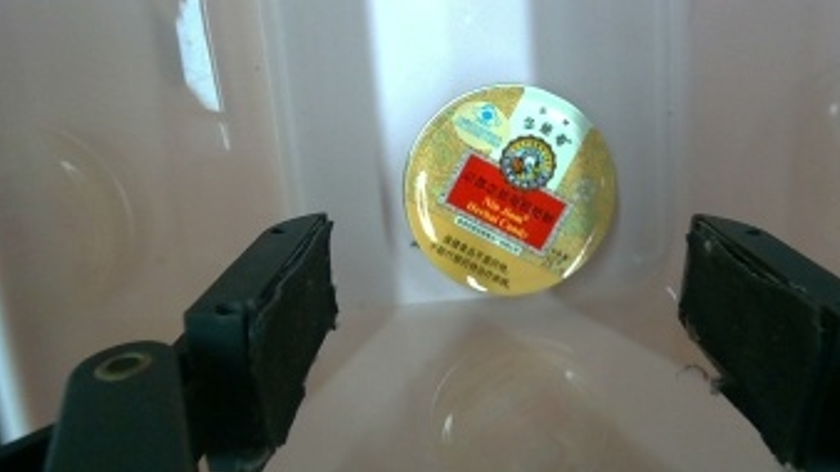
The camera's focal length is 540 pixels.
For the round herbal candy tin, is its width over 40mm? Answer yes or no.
yes
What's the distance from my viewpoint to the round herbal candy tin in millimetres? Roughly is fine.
175mm
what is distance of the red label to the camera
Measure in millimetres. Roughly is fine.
177mm
